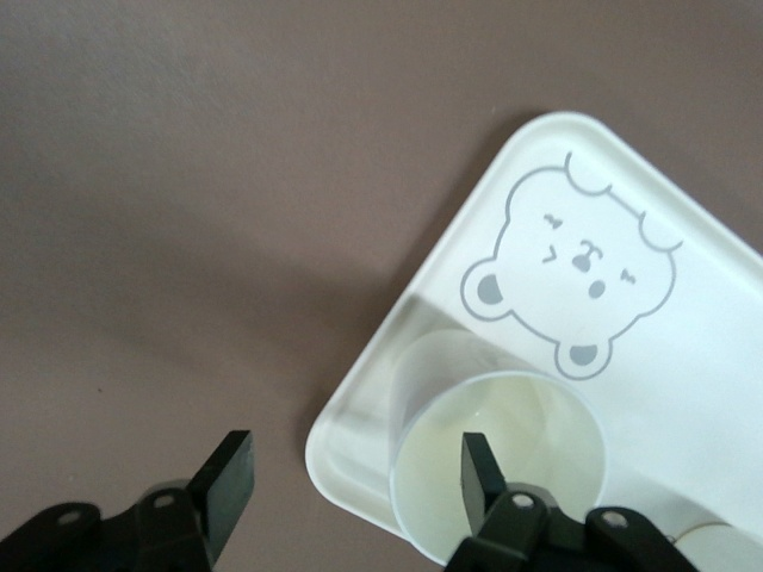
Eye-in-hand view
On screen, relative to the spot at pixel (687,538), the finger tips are higher.
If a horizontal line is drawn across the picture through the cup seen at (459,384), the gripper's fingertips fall below it.
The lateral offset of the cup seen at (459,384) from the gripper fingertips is 0.034 meters right.
